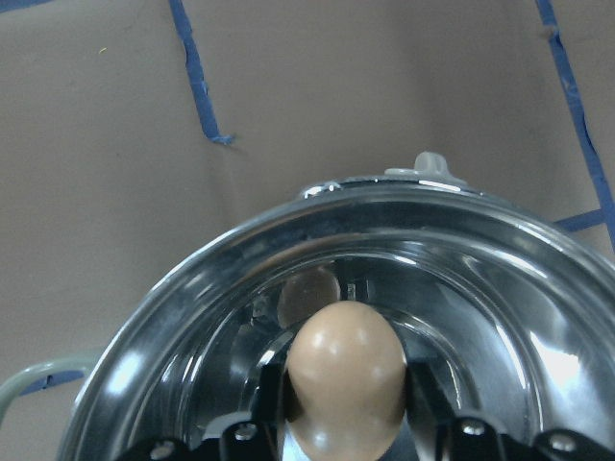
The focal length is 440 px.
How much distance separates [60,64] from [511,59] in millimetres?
297

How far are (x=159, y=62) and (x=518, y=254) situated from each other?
242mm

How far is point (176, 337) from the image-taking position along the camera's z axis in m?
0.17

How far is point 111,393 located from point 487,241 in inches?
5.95

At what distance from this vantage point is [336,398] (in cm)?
14.3

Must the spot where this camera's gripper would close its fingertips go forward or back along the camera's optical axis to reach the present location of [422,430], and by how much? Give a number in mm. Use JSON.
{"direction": "back", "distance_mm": 31}

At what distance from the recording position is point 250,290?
0.596ft

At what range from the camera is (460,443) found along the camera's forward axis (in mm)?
106

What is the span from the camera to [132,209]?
0.925ft

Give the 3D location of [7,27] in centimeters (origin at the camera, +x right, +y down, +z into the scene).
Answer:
(-19.6, -13.0, 28.3)

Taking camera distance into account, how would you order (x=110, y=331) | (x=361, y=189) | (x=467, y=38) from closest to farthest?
(x=361, y=189) < (x=110, y=331) < (x=467, y=38)

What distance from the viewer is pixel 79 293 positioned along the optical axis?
0.911 ft

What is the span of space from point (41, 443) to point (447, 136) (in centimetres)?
32.2

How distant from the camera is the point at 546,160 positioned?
29.7 cm

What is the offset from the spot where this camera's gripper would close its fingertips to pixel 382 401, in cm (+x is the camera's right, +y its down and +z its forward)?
(1.1, -0.3, -1.6)

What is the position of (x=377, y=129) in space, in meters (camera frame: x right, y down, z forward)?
(0.043, -0.066, 0.293)

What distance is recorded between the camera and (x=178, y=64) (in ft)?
0.94

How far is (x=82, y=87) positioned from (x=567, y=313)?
0.30 meters

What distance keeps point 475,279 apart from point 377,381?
81 millimetres

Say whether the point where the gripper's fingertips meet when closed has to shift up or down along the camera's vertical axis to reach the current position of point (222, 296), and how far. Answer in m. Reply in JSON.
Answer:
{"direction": "up", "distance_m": 0.033}

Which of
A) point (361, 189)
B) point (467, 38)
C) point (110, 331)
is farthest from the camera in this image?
point (467, 38)

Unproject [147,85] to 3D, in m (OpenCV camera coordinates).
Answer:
(-0.106, -0.093, 0.286)

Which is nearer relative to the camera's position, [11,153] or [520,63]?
[11,153]

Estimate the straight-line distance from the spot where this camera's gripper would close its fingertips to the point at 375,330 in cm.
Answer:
2.6

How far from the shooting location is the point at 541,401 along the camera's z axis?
0.21m
